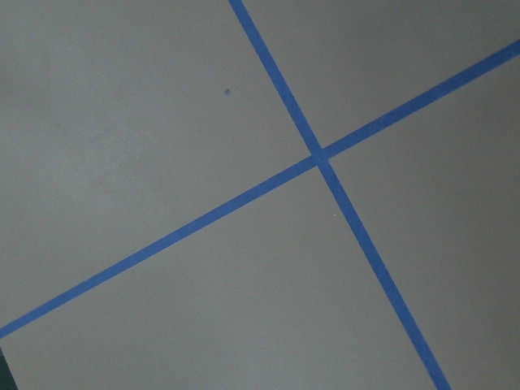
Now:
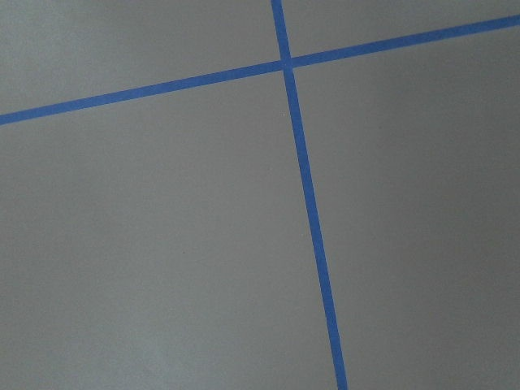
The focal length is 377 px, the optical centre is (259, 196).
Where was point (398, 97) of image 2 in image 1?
[467, 152]
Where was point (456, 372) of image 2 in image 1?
out of view
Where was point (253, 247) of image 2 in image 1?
[349, 373]
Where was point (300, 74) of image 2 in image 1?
[338, 163]
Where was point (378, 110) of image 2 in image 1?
[447, 175]
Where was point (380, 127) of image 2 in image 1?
[457, 194]
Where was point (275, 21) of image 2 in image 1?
[291, 116]
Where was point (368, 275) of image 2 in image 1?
[504, 378]
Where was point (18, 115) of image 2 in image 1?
[75, 291]
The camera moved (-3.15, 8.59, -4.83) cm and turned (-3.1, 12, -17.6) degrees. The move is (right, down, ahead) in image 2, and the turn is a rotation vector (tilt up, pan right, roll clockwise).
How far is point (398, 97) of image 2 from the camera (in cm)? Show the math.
Match in image 1: (467, 152)
Lens distortion: small
With the camera's turn undone = (467, 152) rotated by (3.1, -12, 17.6) degrees = (381, 185)
Disparity in y = 185 - 97 = 88 px
Pixels from centre = 185 - 196 = -11 px
Depth = (focal length * move down - pixels from centre * move ahead) / disparity = (377 * 8.59 - (-11) * (-4.83)) / 88 = (3238.43 - 53.13) / 88 = 3185.3 / 88 = 36.2 cm
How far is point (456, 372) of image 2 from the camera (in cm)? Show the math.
Match in image 1: out of view, so can't triangulate
Depth by eye ~ 37.2 cm
